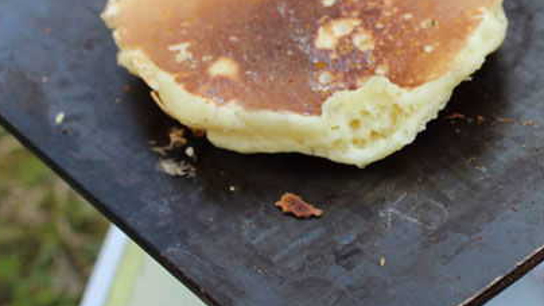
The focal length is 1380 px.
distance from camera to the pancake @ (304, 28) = 44.0 cm.
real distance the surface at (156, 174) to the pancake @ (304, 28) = 6.6 cm.
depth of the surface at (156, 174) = 42.3 cm.
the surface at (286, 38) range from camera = 43.8 cm.
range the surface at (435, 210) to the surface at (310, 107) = 4.9 cm.
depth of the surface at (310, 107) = 41.7 cm.
